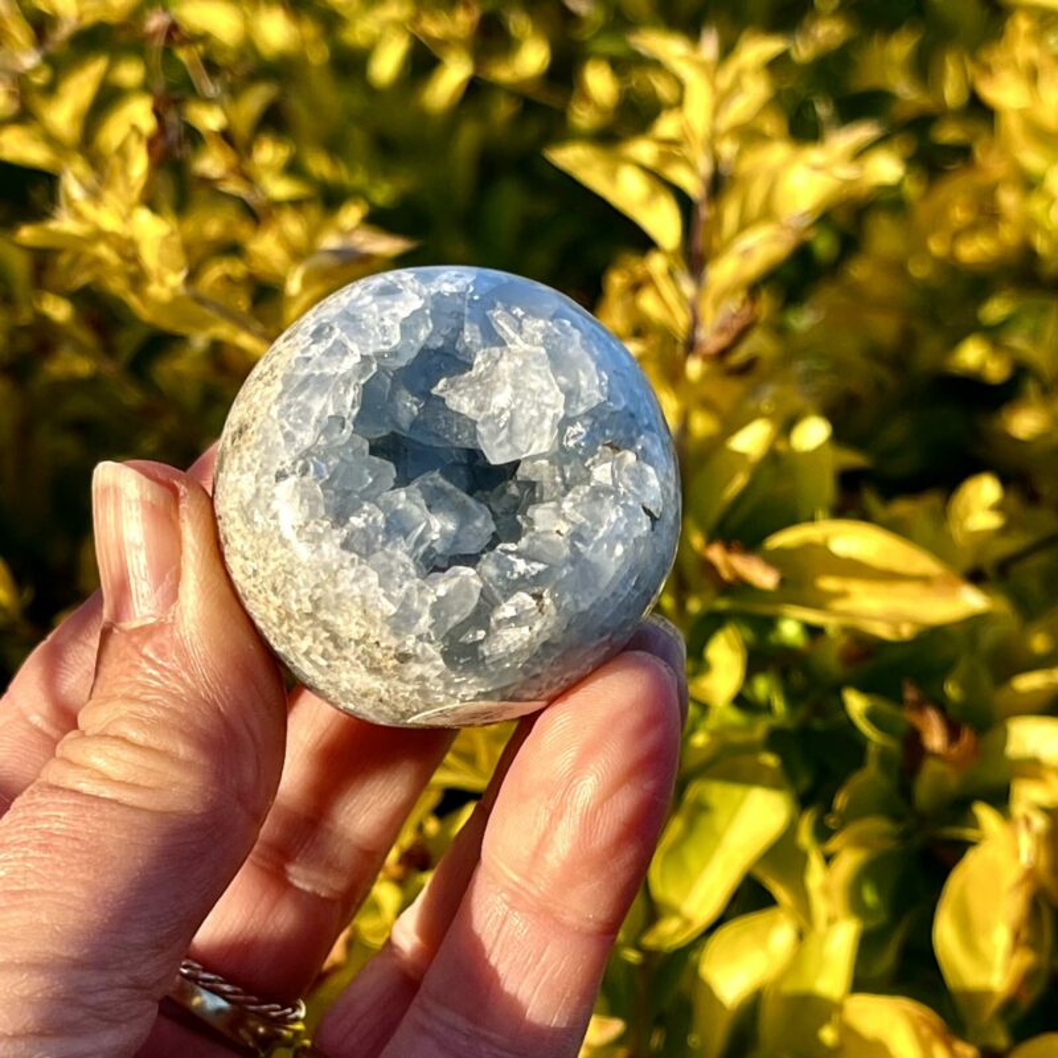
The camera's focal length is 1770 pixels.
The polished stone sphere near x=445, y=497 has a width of 5 centimetres.
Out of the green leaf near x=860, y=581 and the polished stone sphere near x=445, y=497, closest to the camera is the polished stone sphere.
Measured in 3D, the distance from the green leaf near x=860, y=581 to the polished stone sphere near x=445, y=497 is 7 centimetres.
